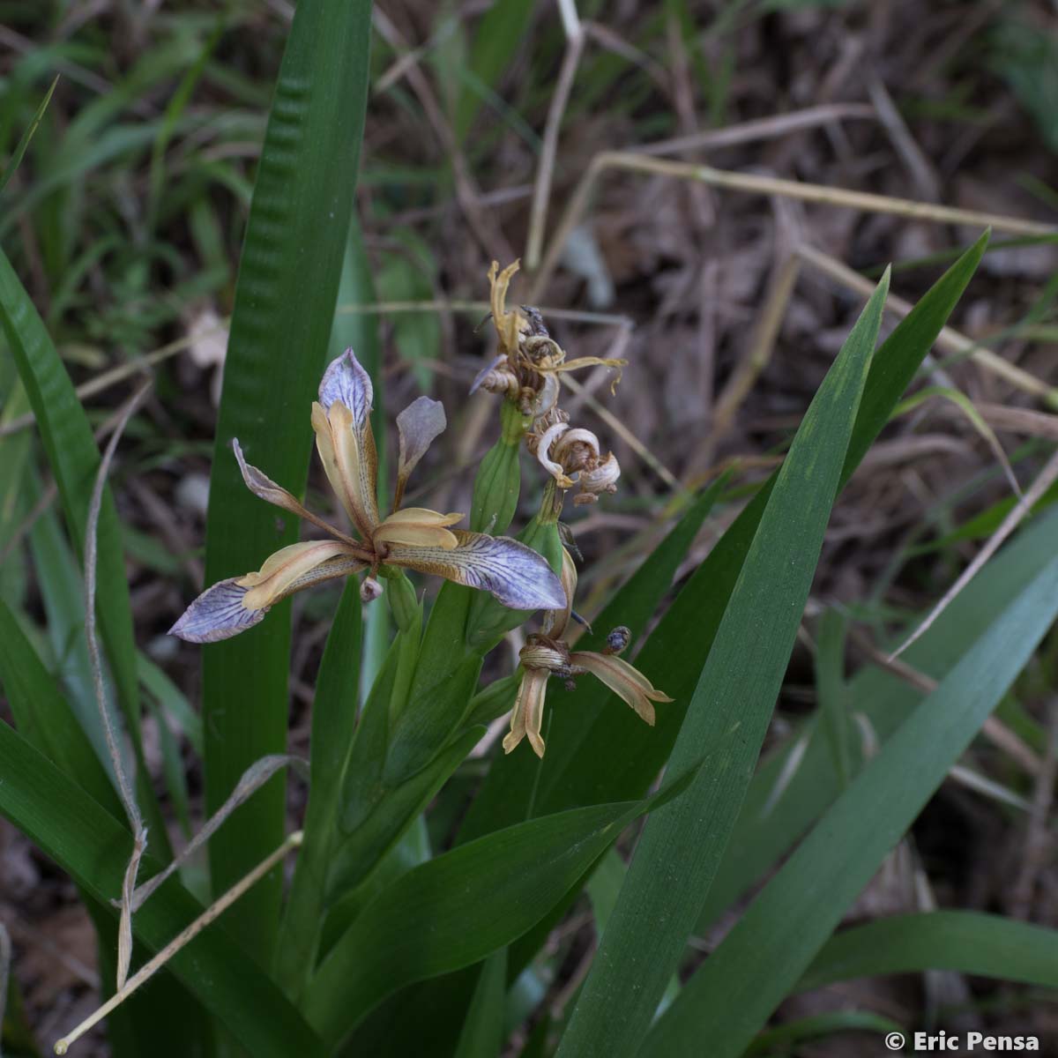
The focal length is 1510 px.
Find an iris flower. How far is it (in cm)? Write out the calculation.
Location: (372, 530)
Edge pixels: (189, 607), (531, 549)
Apparent size = √((531 - 189)² + (607 - 549)²) = 347 px
Real size ≈ 6.3 cm
Depth = focal length × real size / apparent size = 1510 × 6.3 / 347 = 27.4 cm
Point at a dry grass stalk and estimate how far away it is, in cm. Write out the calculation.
Location: (101, 688)
Edge pixels: (122, 984), (127, 400)
Apparent size = √((127 - 122)² + (984 - 400)²) = 584 px
Real size ≈ 12.2 cm
Depth = focal length × real size / apparent size = 1510 × 12.2 / 584 = 31.5 cm
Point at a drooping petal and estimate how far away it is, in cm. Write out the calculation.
Location: (488, 569)
Edge pixels: (391, 546), (565, 592)
Apparent size = √((565 - 391)² + (592 - 546)²) = 180 px
Real size ≈ 3.2 cm
Depth = focal length × real size / apparent size = 1510 × 3.2 / 180 = 26.8 cm
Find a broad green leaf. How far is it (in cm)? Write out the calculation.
Location: (704, 603)
Edge pixels: (513, 819), (983, 239)
Apparent size = √((983 - 513)² + (819 - 239)²) = 747 px
Real size ≈ 15.8 cm
Depth = focal length × real size / apparent size = 1510 × 15.8 / 747 = 31.9 cm
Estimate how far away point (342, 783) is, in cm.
31.2
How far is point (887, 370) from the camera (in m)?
0.30
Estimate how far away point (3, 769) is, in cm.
27.7
